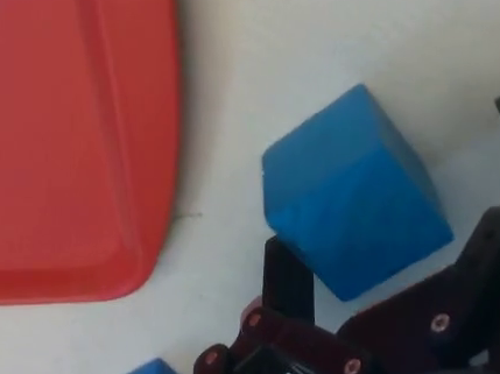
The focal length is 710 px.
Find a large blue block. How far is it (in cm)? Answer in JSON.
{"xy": [354, 191], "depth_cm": 23.8}
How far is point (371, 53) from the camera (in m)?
0.258
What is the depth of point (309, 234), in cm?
24.7
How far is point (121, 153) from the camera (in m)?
0.247
